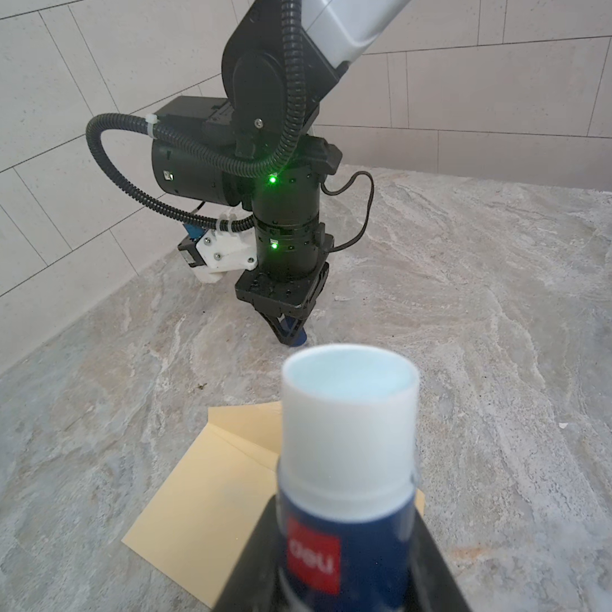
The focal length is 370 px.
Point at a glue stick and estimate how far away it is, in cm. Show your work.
Location: (368, 543)
Edge pixels: (277, 476), (414, 480)
Apparent span = sqrt((414 - 277)^2 + (480 - 476)^2) = 137 px
True span: about 2.2 cm
Distance from the camera = focal length * true span / apparent span = 370 * 2.2 / 137 = 5.9 cm
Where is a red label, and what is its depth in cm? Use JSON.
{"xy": [312, 548], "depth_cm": 5.9}
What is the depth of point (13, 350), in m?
0.53
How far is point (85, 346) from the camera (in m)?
0.50
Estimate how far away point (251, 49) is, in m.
0.21
